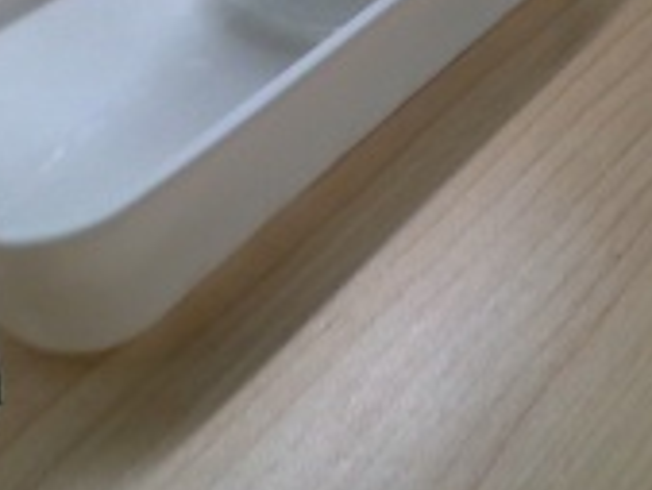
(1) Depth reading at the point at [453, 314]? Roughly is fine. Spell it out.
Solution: nineteen centimetres
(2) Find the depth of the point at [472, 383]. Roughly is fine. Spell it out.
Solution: eighteen centimetres
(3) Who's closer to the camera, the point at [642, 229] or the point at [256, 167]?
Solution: the point at [256, 167]
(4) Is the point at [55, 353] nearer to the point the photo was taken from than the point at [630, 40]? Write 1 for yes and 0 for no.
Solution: 1
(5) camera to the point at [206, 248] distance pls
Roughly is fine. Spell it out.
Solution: seventeen centimetres
